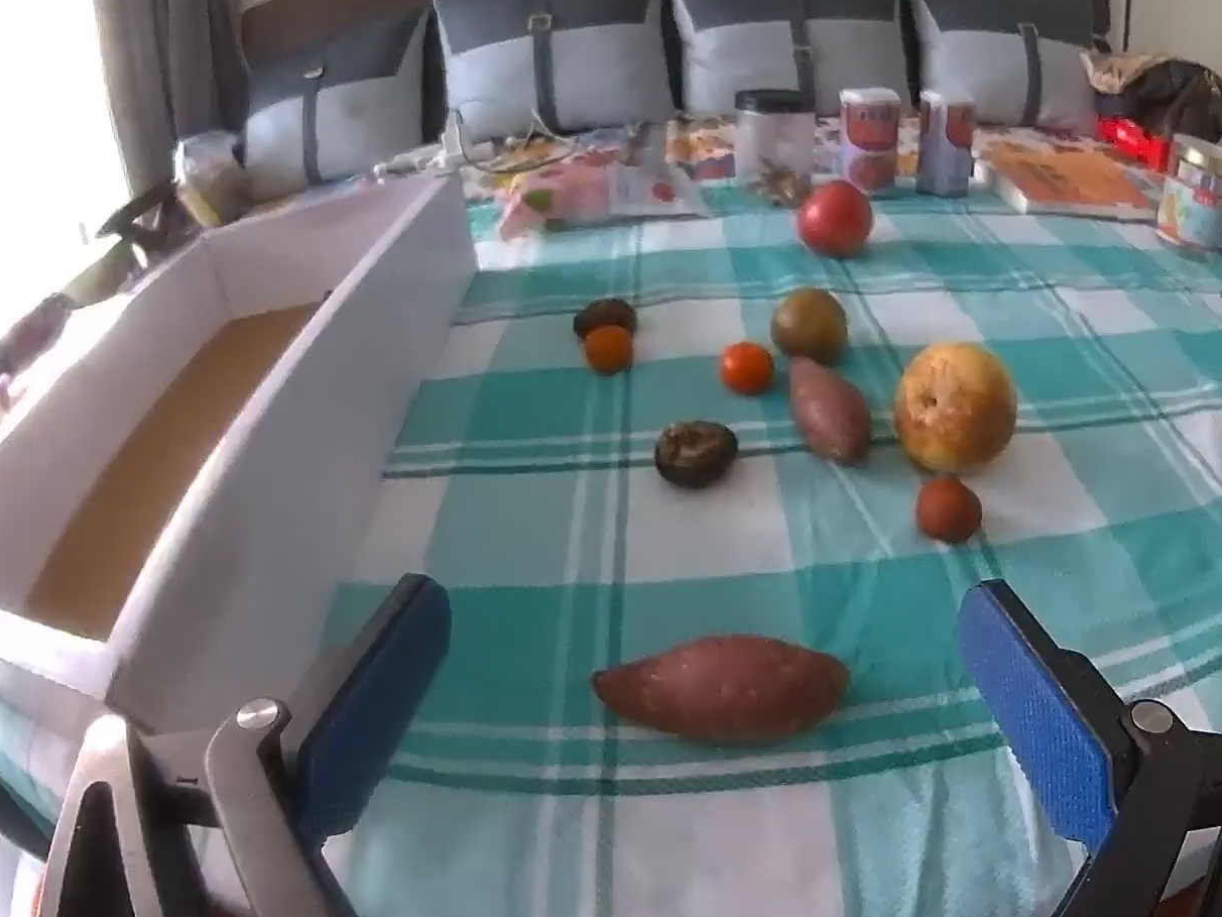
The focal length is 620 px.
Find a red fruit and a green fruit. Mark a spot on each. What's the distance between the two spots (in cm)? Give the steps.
Red fruit: pixel (834, 221), depth ≈ 48.7 cm
Green fruit: pixel (811, 326), depth ≈ 37.1 cm
Offset in the image plane ≈ 11.1 cm
Depth offset = 48.7 - 37.1 = 11.6 cm
Distance = √(offset in the image plane² + depth offset²) = √(11.1² + 11.6²) = 16.1 cm
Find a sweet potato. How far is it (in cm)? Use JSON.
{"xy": [721, 686], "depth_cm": 19.3}
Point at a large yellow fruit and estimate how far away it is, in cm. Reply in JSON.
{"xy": [957, 394], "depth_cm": 27.3}
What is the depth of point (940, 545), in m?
0.270
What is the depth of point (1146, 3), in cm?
142.0
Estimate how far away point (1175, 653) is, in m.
0.201
